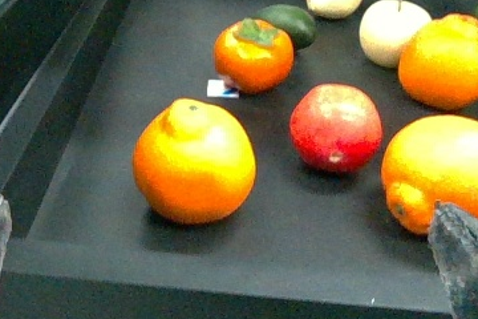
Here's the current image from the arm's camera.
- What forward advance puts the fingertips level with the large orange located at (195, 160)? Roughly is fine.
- 0.23 metres.
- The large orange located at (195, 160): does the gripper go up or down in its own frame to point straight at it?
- Down.
